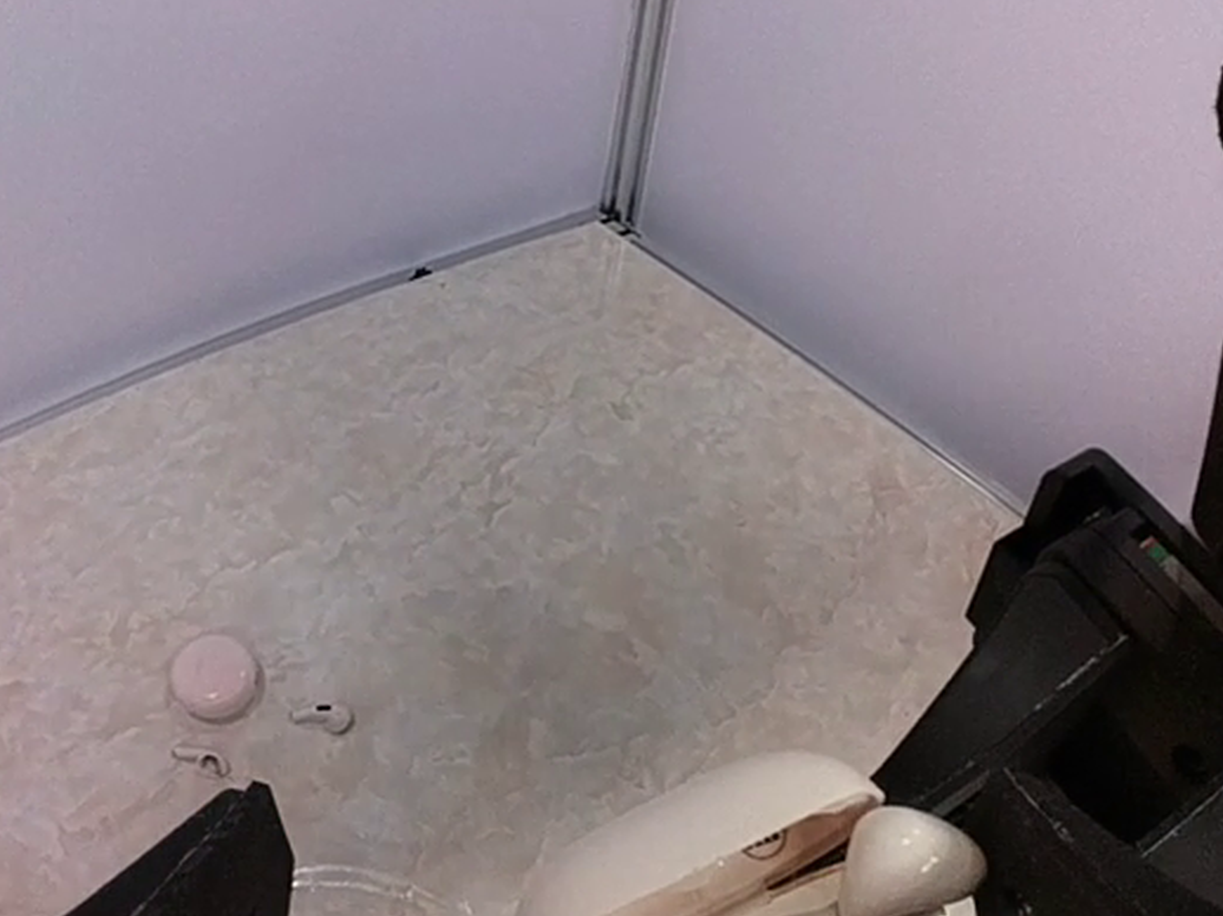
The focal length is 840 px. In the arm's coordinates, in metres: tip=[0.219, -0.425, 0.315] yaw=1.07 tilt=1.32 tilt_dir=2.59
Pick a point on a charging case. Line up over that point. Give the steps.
Charging case: at (718, 860)
Going straight down, the gripper lands at: (621, 844)
Offset right in the image ≈ 0.011 m
Offset up in the image ≈ -0.004 m
Image right, in the arm's axes = (cos(yaw), sin(yaw)) = (cos(1.07), sin(1.07)) = (0.480, 0.877)
Image up, in the arm's axes = (-sin(yaw), cos(yaw)) = (-0.877, 0.480)
Move = offset right × image right + offset up × image up = 0.011 × (0.480, 0.877) + (-0.004) × (-0.877, 0.480) = (0.009, 0.008) m
Goal = tip + move = (0.219, -0.425) + (0.009, 0.008) = (0.228, -0.417) m
Length of the move = √(0.009² + 0.008²) = 0.012 m
Lined up already (within 0.02 m)? 0.012 < 0.02, so yes
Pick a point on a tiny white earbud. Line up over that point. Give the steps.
Tiny white earbud: at (912, 862)
Going straight down, the gripper lands at: (621, 844)
Offset right in the image ≈ 0.034 m
Offset up in the image ≈ -0.008 m
Image right, in the arm's axes = (cos(yaw), sin(yaw)) = (cos(1.07), sin(1.07)) = (0.480, 0.877)
Image up, in the arm's axes = (-sin(yaw), cos(yaw)) = (-0.877, 0.480)
Move = offset right × image right + offset up × image up = 0.034 × (0.480, 0.877) + (-0.008) × (-0.877, 0.480) = (0.023, 0.026) m
Goal = tip + move = (0.219, -0.425) + (0.023, 0.026) = (0.242, -0.399) m
Length of the move = √(0.023² + 0.026²) = 0.035 m
Lined up already (within 0.02 m)? 0.035 ≥ 0.02, so no
